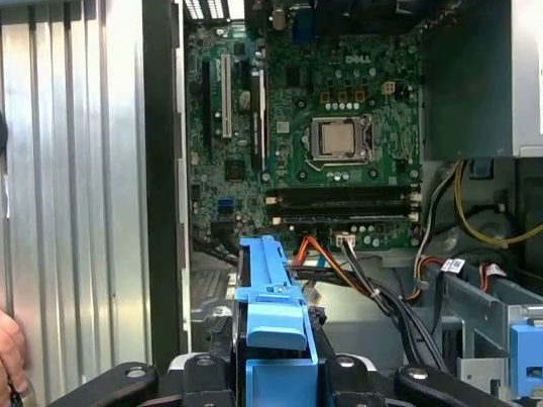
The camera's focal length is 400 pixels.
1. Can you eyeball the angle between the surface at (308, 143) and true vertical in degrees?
77°
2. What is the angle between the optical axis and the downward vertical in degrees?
6°
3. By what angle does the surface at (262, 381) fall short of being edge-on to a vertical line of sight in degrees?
85°
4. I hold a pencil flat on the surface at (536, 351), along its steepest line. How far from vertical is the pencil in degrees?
88°
